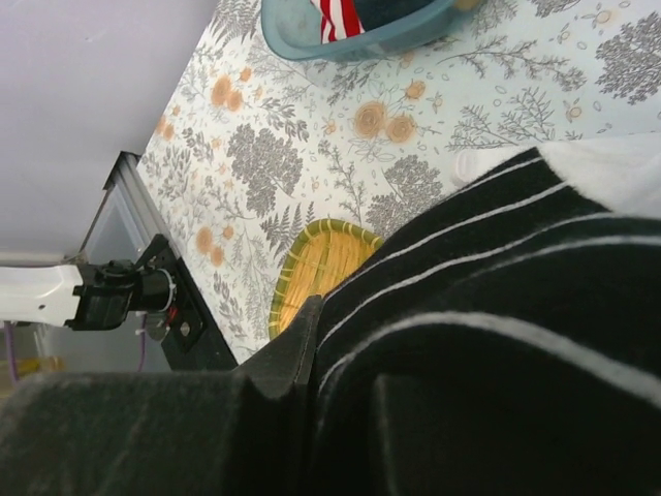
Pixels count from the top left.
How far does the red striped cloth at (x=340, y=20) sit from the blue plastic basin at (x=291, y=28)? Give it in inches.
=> approx. 2.1 inches
